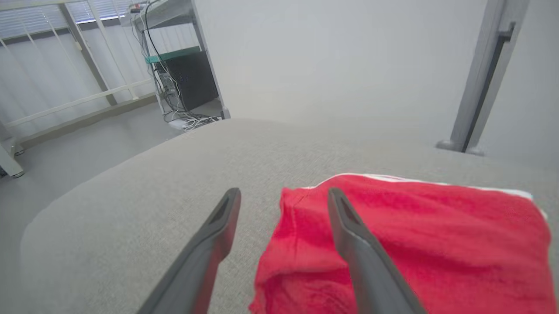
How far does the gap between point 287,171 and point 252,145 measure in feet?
0.40

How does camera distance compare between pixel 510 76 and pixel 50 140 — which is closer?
pixel 510 76

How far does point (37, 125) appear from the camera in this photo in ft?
6.03

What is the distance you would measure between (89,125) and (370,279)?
280.8cm

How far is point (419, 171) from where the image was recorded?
0.871ft

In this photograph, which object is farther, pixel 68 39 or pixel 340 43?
pixel 68 39

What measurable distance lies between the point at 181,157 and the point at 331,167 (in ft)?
0.91

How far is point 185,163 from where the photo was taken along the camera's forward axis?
1.229 feet

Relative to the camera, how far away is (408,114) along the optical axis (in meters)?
0.60

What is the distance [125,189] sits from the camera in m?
0.34

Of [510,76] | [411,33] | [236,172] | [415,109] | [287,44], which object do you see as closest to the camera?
[236,172]

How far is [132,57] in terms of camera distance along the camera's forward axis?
7.139 feet

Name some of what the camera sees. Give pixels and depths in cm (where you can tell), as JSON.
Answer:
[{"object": "wide red sheet", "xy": [414, 244]}, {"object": "cabinet", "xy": [188, 87], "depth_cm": 182.6}]

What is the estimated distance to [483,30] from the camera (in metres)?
0.42

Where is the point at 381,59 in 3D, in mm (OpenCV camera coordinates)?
(278, -311, 571)

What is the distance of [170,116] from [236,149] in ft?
5.82

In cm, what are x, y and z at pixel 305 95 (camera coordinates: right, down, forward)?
(10.2, -29.1, 78.9)

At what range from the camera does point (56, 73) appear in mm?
1846
